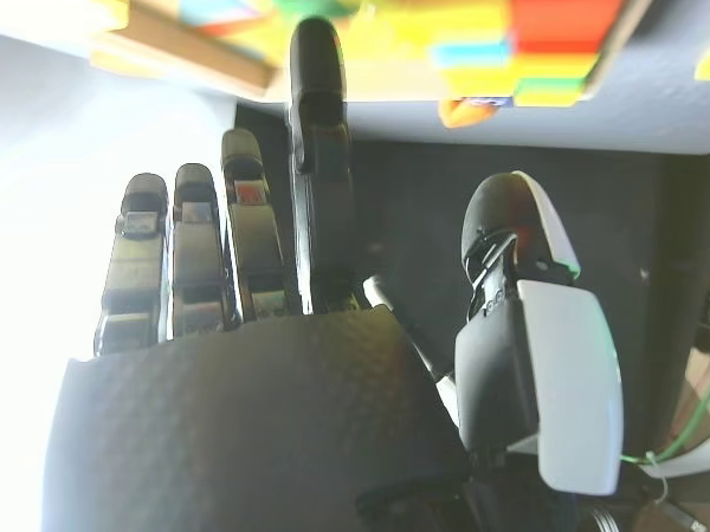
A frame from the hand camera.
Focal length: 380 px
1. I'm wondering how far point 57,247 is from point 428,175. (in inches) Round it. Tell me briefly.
About 21 in apart.
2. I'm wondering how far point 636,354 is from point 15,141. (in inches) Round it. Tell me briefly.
About 35 in apart.
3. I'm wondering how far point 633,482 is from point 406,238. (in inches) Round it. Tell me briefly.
About 19 in apart.
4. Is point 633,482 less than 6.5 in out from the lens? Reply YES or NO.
NO
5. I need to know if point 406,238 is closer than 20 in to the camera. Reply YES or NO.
NO
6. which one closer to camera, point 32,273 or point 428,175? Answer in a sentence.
Point 32,273 sits closer.
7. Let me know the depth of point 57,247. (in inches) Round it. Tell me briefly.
Depth: 14 in.
